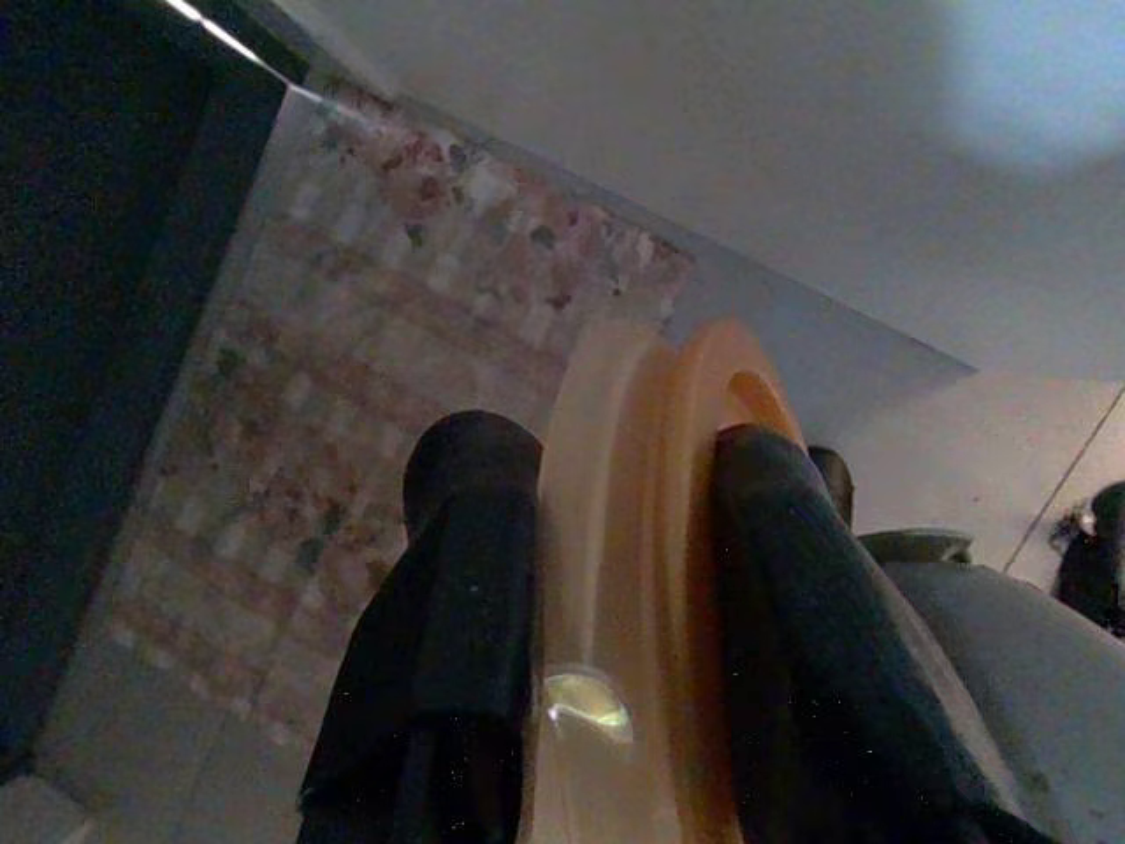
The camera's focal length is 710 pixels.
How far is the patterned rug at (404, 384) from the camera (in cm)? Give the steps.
True size ≈ 63.9 cm
Endpoints: (242, 712), (513, 167)
Size in the image = √((513 - 242)² + (712 - 167)²) = 609 px
Depth = focal length × true size / size in the image = 710 × 63.9 / 609 = 74.5 cm
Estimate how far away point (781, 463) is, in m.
0.079
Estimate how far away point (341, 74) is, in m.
0.667
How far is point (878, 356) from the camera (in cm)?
61.9
